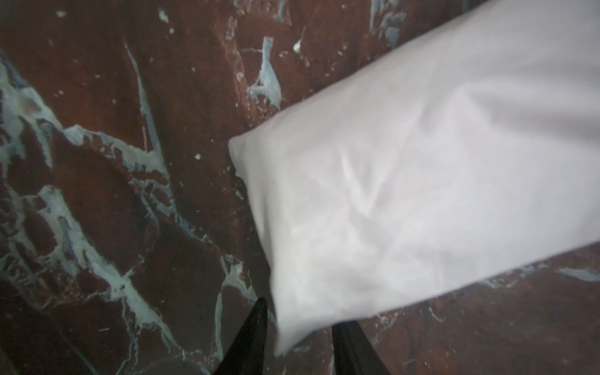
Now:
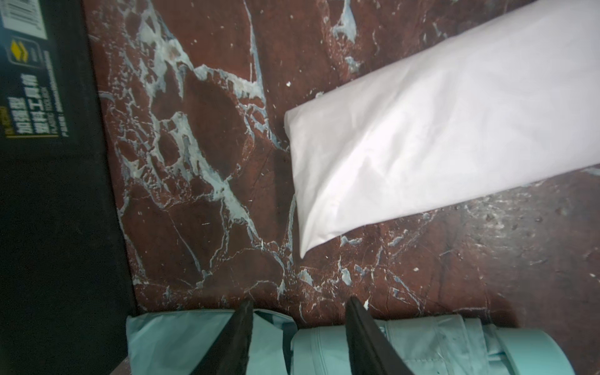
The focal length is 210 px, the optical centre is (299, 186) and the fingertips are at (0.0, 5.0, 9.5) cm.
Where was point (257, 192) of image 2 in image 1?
[170, 291]
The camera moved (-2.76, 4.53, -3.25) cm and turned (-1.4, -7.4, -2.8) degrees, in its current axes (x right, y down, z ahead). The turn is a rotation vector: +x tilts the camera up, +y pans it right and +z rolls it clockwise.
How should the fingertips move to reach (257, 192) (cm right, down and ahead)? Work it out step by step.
Same point in image 1: (170, 291)
Lens distortion: small
Corrected for the turn = (170, 291) rotated by (1.4, 7.4, 2.8) degrees = (202, 273)
Shift in y = 273 - 192 = 81 px
Pixels from centre = 273 - 186 = 87 px
Depth = (focal length * move down - pixels from centre * move ahead) / shift = (210 * 4.53 - 87 * (-3.25)) / 81 = (951.3 - (-282.75)) / 81 = 1234.05 / 81 = 15.2 cm
Right of the camera = (x - centre x) * depth / focal length = (257 - 299) * 15.2 / 210 = -3.0 cm
Down from the camera = (y - centre y) * depth / focal length = (192 - 186) * 15.2 / 210 = 0.4 cm
From the fingertips = (right, down, depth) - fingertips = (-3.0, 0.4, 15.2) - (0.0, 5.0, 9.5) = (-3.0, -4.6, 5.7) cm
Between the fingers? no
